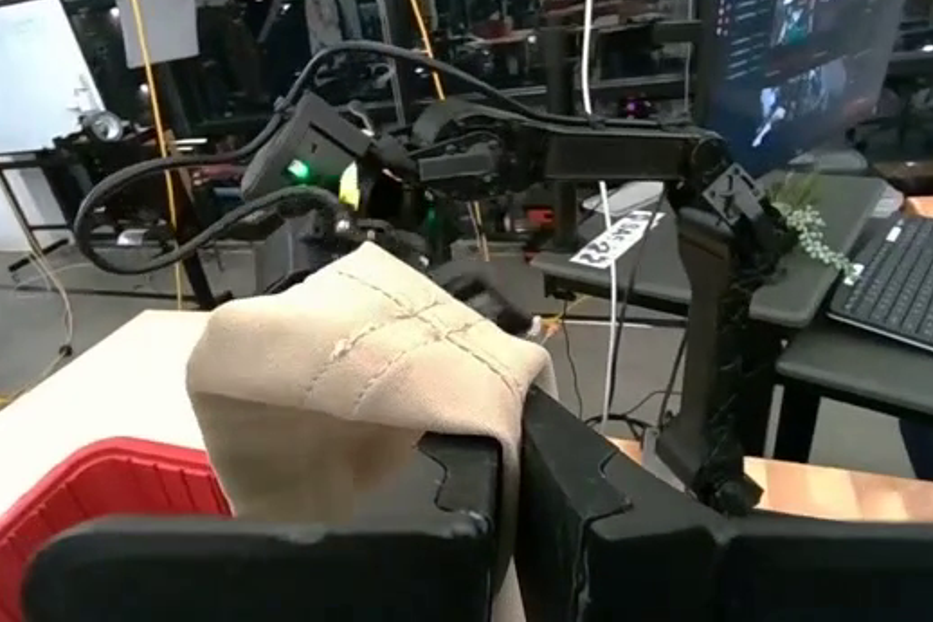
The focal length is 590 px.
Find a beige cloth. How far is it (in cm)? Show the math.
Pixel: (344, 363)
Edge pixels: (188, 366), (520, 407)
Size in the image = √((520 − 188)² + (407 − 366)²) = 335 px
True size ≈ 5.7 cm
Distance from the camera = focal length × true size ÷ size in the image = 590 × 5.7 ÷ 335 = 10.0 cm
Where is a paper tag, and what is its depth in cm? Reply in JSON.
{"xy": [606, 249], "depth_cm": 104.8}
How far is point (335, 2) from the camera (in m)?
3.429
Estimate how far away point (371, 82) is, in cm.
354.6
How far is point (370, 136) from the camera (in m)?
0.378
